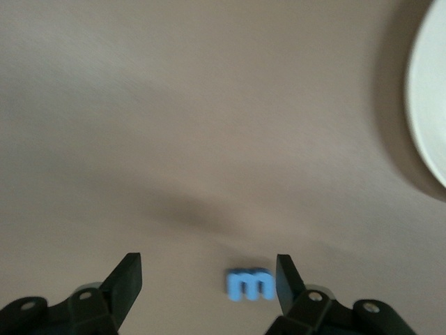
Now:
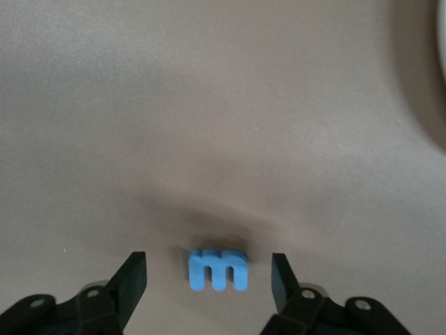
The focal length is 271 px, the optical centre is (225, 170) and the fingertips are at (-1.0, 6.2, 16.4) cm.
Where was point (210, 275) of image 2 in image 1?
[244, 288]
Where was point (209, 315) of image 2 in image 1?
[243, 320]
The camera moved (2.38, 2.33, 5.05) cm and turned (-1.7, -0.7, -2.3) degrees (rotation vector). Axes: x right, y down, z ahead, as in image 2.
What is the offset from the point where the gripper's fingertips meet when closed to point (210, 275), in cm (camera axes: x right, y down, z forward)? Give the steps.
In image 1: (244, 288)
Lens distortion: small
With the camera's turn undone = (244, 288) rotated by (1.7, 0.7, 2.3) degrees = (243, 279)
Disparity in x = 243 - 210 = 33 px
Pixels from centre = 243 - 225 = 18 px
Depth = (focal length * move right - pixels from centre * move ahead) / disparity = (271 * 2.38 - 18 * 5.05) / 33 = (644.98 - 90.9) / 33 = 554.08 / 33 = 16.8 cm
Right of the camera = (x - centre x) * depth / focal length = (210 - 225) * 16.8 / 271 = -0.9 cm
Down from the camera = (y - centre y) * depth / focal length = (275 - 170) * 16.8 / 271 = 6.5 cm
Offset = (right, down, depth) - fingertips = (-0.9, 6.5, 16.8) - (-1.0, 6.2, 16.4) = (0.1, 0.3, 0.4) cm
If I closed now, would that point be between the fingertips? yes
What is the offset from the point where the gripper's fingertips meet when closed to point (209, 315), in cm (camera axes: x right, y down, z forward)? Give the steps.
In image 1: (243, 320)
Lens distortion: small
With the camera's turn undone = (243, 320) rotated by (1.7, 0.7, 2.3) degrees = (240, 310)
Disparity in x = 240 - 209 = 31 px
Pixels from centre = 240 - 225 = 15 px
Depth = (focal length * move right - pixels from centre * move ahead) / disparity = (271 * 2.38 - 15 * 5.05) / 31 = (644.98 - 75.75) / 31 = 569.23 / 31 = 18.4 cm
Right of the camera = (x - centre x) * depth / focal length = (209 - 225) * 18.4 / 271 = -1.1 cm
Down from the camera = (y - centre y) * depth / focal length = (315 - 170) * 18.4 / 271 = 9.8 cm
Offset = (right, down, depth) - fingertips = (-1.1, 9.8, 18.4) - (-1.0, 6.2, 16.4) = (-0.1, 3.6, 2.0) cm
If I closed now, would that point be between the fingertips? no
